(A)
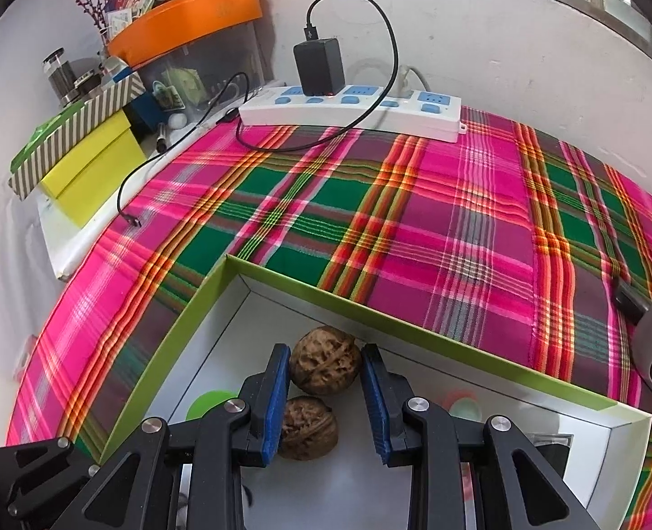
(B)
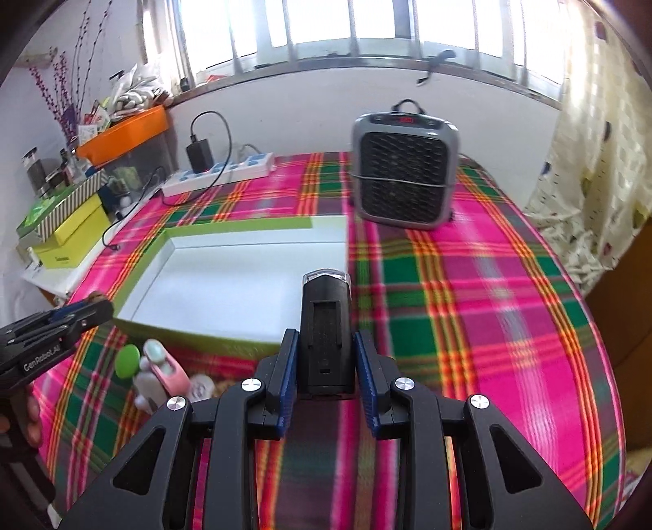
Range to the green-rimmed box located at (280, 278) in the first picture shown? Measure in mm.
121
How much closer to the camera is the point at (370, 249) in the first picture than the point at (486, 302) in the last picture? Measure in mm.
35
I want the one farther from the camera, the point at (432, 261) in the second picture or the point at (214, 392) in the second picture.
point at (432, 261) in the second picture
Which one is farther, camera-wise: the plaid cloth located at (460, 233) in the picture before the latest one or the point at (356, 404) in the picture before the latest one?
plaid cloth located at (460, 233) in the picture before the latest one
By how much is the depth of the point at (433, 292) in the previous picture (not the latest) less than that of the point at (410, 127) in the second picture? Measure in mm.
60
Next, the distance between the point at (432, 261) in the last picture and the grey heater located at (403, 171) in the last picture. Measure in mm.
97
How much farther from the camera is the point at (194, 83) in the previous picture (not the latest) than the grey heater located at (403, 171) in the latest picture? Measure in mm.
82
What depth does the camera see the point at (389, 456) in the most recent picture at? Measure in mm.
127
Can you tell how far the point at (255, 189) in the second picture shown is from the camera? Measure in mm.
404
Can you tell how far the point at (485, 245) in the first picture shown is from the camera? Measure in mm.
156
